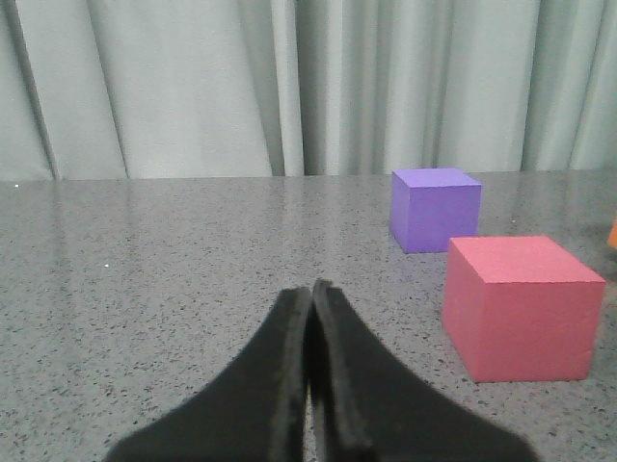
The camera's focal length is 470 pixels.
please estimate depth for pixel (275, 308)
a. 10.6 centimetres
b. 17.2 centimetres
a
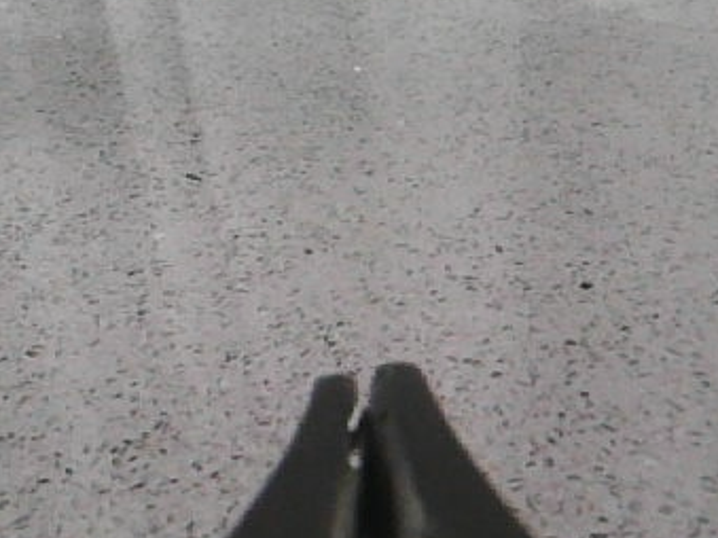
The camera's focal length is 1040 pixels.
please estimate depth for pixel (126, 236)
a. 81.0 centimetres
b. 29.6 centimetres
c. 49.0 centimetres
b
